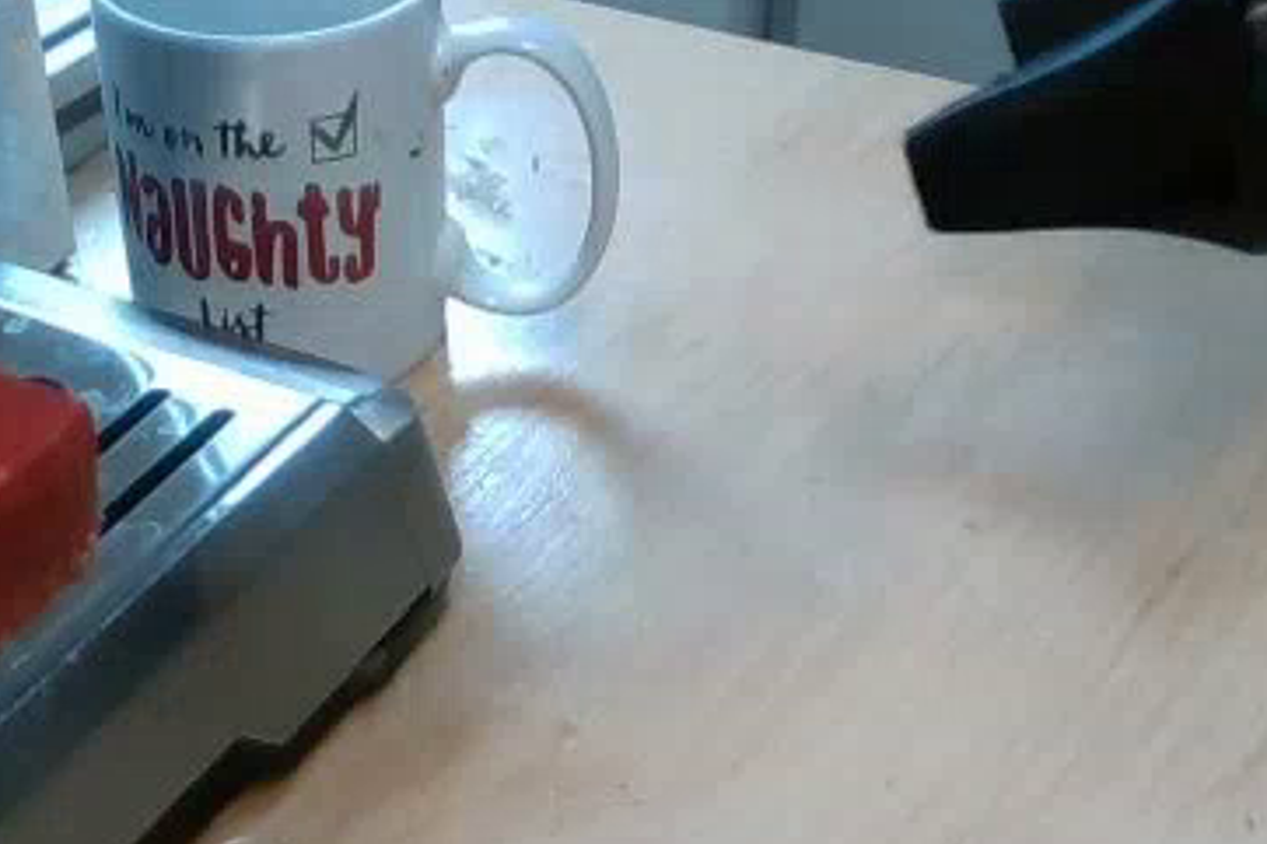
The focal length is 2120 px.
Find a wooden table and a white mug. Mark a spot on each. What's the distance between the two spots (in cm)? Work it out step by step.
Wooden table: at (866, 824), depth ~ 40.7 cm
White mug: at (288, 124), depth ~ 47.5 cm
Gap in the image plane ~ 19.0 cm
Depth gap = 47.5 - 40.7 = 6.8 cm
Straight-line distance = sqrt(gap in the image plane**2 + depth gap**2) = sqrt(19.0**2 + 6.8**2) = 20.2 cm
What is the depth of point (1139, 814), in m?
0.41
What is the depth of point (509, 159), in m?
0.62
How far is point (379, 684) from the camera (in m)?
0.44
